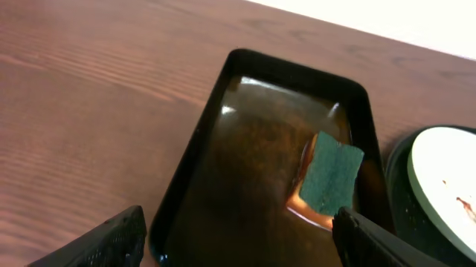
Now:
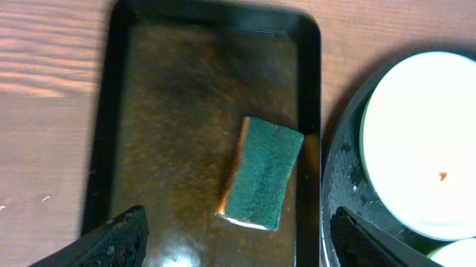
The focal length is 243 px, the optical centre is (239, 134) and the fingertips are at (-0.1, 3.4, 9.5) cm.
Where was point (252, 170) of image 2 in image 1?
[323, 169]
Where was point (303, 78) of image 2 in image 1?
[355, 123]
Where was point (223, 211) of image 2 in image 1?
[297, 194]
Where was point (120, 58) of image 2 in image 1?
[223, 87]
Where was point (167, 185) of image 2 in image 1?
[242, 176]
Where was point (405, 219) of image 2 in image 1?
out of view
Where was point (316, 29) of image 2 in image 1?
[364, 91]
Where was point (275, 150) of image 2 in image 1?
[341, 159]
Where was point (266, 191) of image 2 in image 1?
[335, 188]
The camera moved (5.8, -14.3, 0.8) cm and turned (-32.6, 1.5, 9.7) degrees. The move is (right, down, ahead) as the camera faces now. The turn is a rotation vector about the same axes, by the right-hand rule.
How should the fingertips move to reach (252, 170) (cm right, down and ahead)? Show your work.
Same point in image 1: (323, 169)
Lens distortion: small
Corrected for the turn = (323, 169) rotated by (32.6, -1.5, -9.7) degrees = (317, 8)
Shift in y = 8 - 170 = -162 px
Pixels from centre = 8 - 134 = -126 px
Depth = (focal length · move down - pixels from centre · move ahead) / shift = (243 · (-14.3) - (-126) · 0.8) / (-162) = (-3474.9 - (-100.8)) / (-162) = -3374.1 / (-162) = 20.8 cm
Right of the camera = (x - centre x) · depth / focal length = (252 - 239) · 20.8 / 243 = 1.1 cm
Down from the camera = (y - centre y) · depth / focal length = (170 - 134) · 20.8 / 243 = 3.1 cm
Offset = (right, down, depth) - fingertips = (1.1, 3.1, 20.8) - (-0.1, 3.4, 9.5) = (1.2, -0.3, 11.3) cm
Would the fingertips close on that exact spot? no
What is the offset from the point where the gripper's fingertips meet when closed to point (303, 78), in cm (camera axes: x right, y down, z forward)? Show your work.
Same point in image 1: (355, 123)
Lens distortion: small
Corrected for the turn = (355, 123) rotated by (32.6, -1.5, -9.7) degrees = (357, -62)
Shift in y = -62 - 78 = -140 px
Pixels from centre = -62 - 134 = -196 px
Depth = (focal length · move down - pixels from centre · move ahead) / shift = (243 · (-14.3) - (-196) · 0.8) / (-140) = (-3474.9 - (-156.8)) / (-140) = -3318.1 / (-140) = 23.7 cm
Right of the camera = (x - centre x) · depth / focal length = (303 - 239) · 23.7 / 243 = 6.2 cm
Down from the camera = (y - centre y) · depth / focal length = (78 - 134) · 23.7 / 243 = -5.5 cm
Offset = (right, down, depth) - fingertips = (6.2, -5.5, 23.7) - (-0.1, 3.4, 9.5) = (6.3, -8.9, 14.2) cm
Would the fingertips close on that exact spot? no
